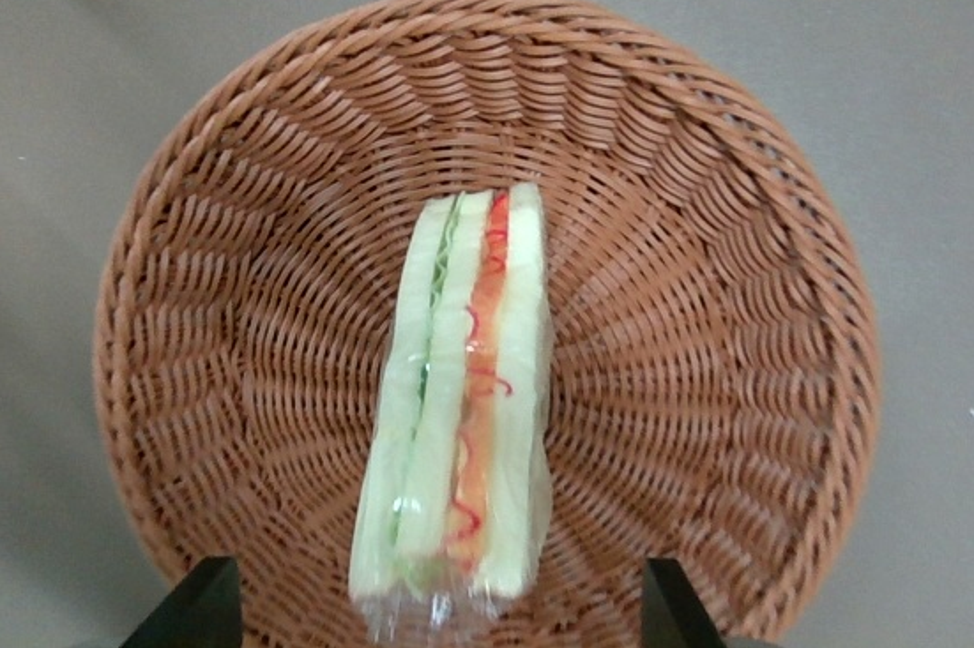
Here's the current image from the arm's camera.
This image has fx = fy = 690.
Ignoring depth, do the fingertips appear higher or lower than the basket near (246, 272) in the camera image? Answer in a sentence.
In the camera image, the fingertips appear lower than the basket near (246, 272).
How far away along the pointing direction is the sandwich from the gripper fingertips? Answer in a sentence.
Depth-wise, along the approach, the sandwich lies in front of the fingers by 5.2 cm.
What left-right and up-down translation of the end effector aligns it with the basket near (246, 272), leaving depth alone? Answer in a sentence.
Aiming the tool tip at the basket without moving forward requires 9.6 cm to the left and 6.3 cm up.
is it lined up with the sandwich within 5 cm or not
Yep
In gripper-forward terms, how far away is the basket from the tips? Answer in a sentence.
The basket lies ahead of the gripper tips, along the gripper axis, by 14.6 cm.
